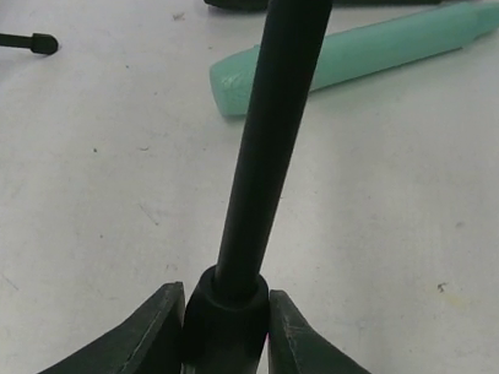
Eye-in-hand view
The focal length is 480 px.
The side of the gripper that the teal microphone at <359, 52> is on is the right.
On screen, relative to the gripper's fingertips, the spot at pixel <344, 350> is lower.
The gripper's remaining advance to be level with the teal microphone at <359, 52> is 9.7 in.
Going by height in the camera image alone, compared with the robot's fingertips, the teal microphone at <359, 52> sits higher.
